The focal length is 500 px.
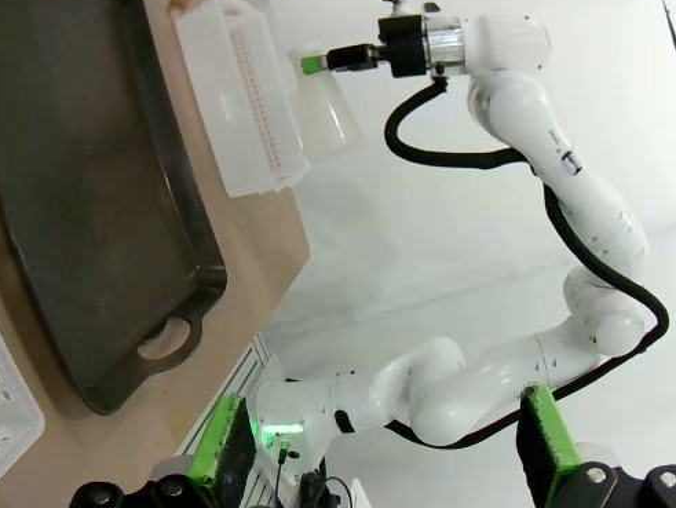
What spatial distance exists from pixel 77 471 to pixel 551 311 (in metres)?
1.775

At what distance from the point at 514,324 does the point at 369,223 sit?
26.74 inches

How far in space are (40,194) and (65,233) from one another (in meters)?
0.038

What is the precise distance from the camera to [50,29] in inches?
14.64

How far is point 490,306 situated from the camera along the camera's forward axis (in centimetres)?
182.4

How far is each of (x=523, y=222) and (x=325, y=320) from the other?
0.844 meters

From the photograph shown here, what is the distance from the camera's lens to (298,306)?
1949mm

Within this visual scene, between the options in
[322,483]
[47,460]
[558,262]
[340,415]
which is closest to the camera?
[47,460]

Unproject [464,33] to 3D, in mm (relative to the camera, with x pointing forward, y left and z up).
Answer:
(622, -169, 300)

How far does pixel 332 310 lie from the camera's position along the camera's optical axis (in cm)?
194.0

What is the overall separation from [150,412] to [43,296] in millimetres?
147

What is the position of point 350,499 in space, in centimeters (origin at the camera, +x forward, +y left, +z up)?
(116.4, -2.5, -61.9)

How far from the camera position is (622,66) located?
131.3cm

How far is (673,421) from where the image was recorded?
67.57 inches

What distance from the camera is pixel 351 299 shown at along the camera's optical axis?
191.2 cm

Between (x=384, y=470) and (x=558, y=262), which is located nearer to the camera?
(x=558, y=262)

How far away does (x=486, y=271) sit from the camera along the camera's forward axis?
177.5 cm

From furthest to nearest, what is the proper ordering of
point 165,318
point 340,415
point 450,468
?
point 450,468
point 340,415
point 165,318

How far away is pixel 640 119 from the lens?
4.461 ft

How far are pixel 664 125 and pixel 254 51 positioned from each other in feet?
4.383

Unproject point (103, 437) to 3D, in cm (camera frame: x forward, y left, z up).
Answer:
(34.4, 18.3, -14.1)

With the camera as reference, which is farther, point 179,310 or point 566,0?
point 566,0

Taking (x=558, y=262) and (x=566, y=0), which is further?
(x=558, y=262)
